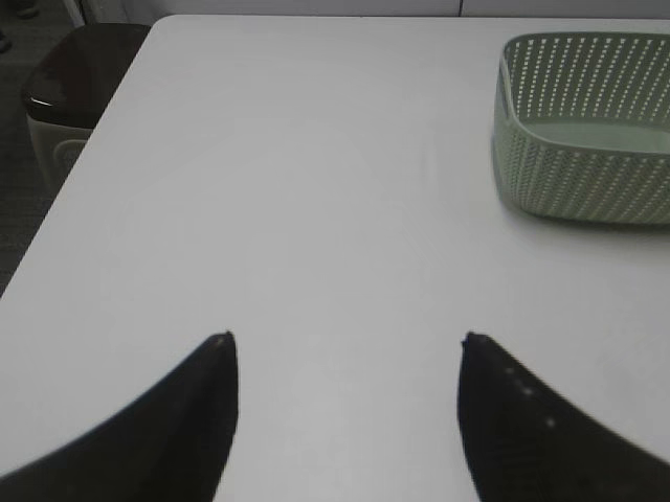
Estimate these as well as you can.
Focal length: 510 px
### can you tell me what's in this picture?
a mostly bare white table with a woven-look greenish basket near the top right, a dark-topped object off to the left, and two blurry dark gripper fingers at the bottom.

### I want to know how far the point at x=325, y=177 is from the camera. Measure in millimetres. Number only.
478

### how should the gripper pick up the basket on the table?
pinch it gently by the rim

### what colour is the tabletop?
the tabletop is white.

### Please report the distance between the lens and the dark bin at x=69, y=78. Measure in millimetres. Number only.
861

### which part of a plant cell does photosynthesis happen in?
the chloroplast

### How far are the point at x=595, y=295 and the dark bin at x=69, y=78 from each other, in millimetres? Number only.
851

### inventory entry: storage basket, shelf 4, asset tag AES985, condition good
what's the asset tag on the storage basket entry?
the asset tag is AES985.

